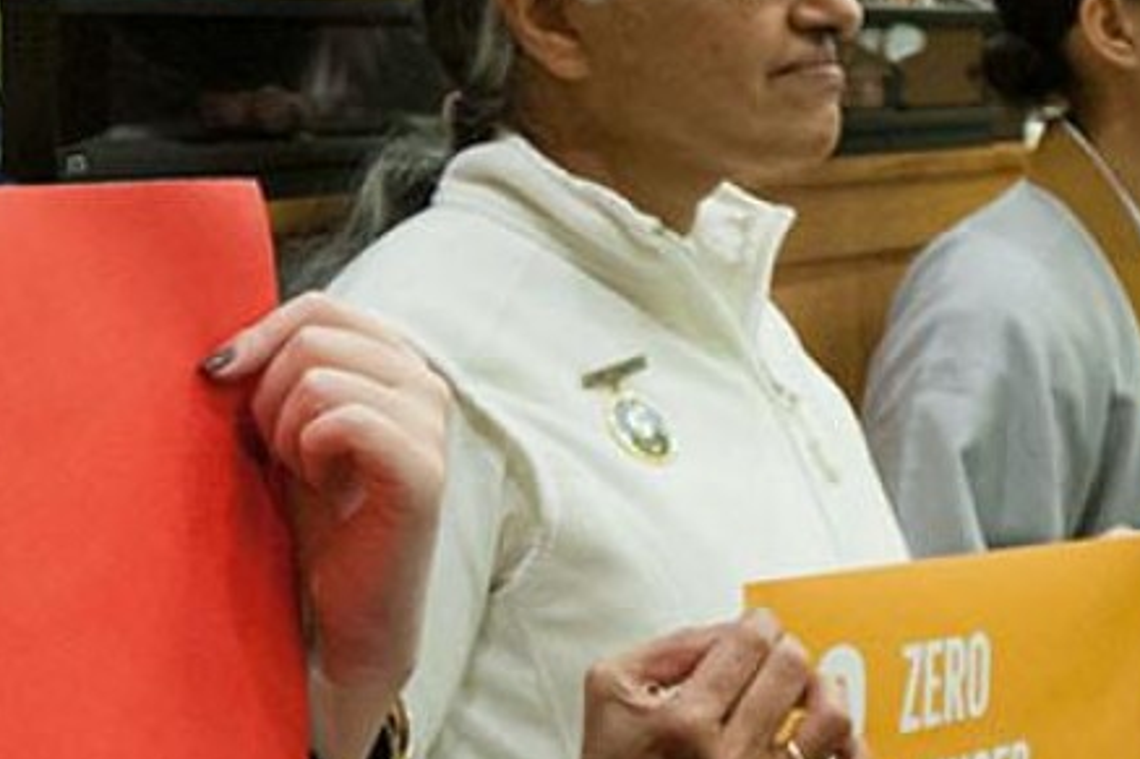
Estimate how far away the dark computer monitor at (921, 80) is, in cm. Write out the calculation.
Opposite edges: (841, 115), (1024, 115)
Actual size ≈ 20.0 cm
Size in pixels = 1024 − 841 = 183 px
Focal length ≈ 2590 px
Depth = focal length × actual size / size in pixels = 2590 × 20.0 / 183 = 283.1 cm
